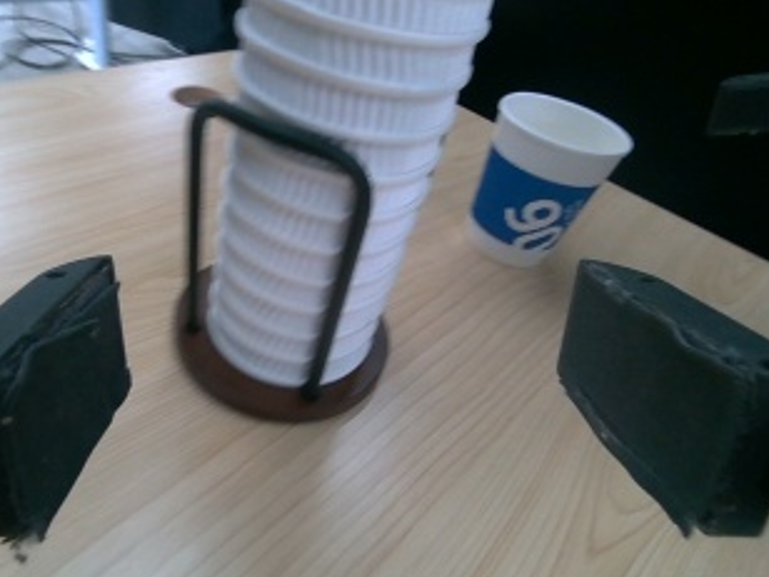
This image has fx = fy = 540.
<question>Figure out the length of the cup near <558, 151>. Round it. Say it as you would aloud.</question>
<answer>eleven centimetres</answer>
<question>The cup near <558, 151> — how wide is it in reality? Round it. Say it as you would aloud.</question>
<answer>six centimetres</answer>
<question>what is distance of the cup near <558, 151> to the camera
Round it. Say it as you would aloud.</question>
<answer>thirty centimetres</answer>
